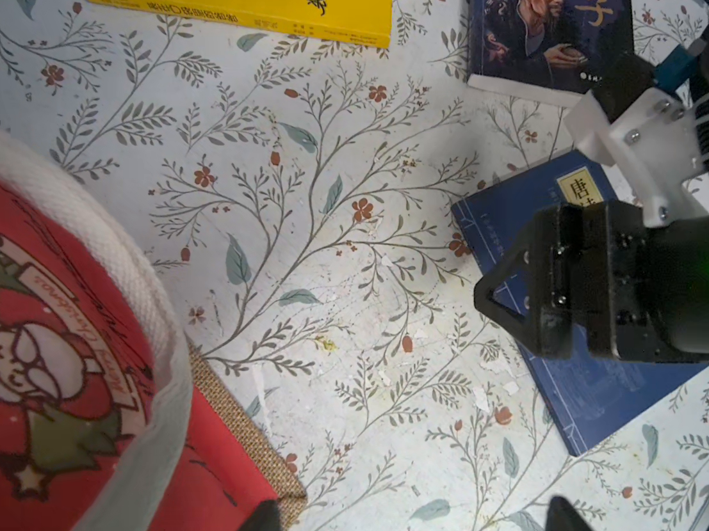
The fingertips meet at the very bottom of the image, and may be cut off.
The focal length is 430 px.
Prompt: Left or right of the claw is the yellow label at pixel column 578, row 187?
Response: My answer: right.

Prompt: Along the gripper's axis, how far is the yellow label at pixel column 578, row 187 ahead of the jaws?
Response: Roughly 0.265 metres.

